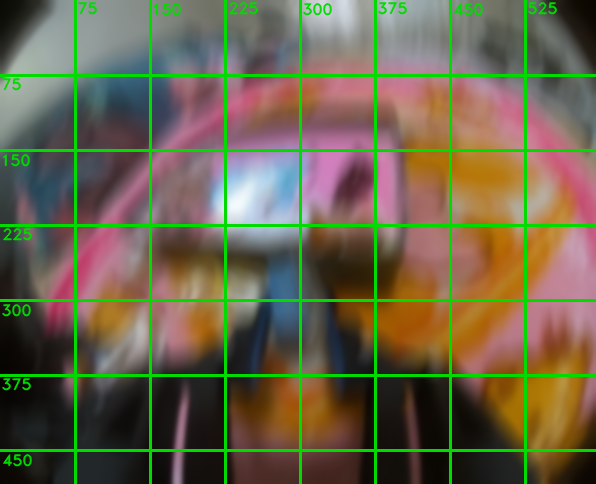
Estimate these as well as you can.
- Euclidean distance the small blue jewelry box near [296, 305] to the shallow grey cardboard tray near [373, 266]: 5.4 centimetres.
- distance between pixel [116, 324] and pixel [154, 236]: 10.0 centimetres.
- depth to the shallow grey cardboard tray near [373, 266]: 12.7 centimetres.
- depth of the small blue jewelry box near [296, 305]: 10.0 centimetres.
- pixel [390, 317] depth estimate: 12.7 centimetres.
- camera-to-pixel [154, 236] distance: 18.3 centimetres.
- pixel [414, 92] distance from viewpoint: 37.6 centimetres.
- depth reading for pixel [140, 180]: 40.1 centimetres.
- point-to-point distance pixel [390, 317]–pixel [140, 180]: 51.6 centimetres.
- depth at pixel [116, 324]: 16.4 centimetres.
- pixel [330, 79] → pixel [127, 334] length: 67.6 centimetres.
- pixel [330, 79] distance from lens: 50.0 centimetres.
